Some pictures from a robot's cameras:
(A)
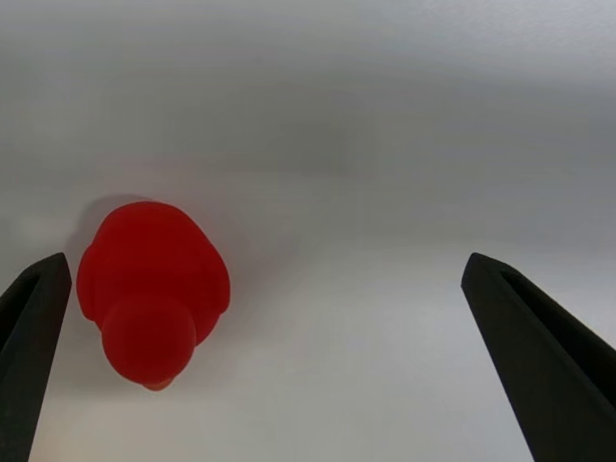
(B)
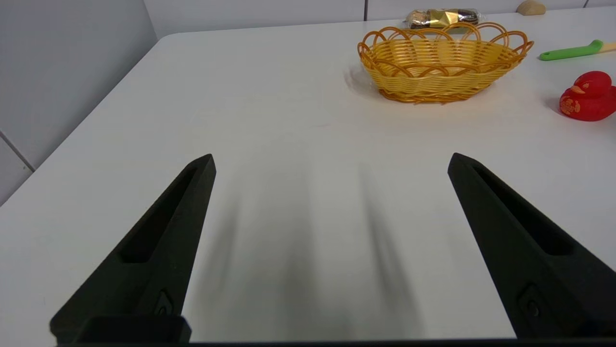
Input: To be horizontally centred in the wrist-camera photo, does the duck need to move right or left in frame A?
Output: right
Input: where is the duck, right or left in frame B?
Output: right
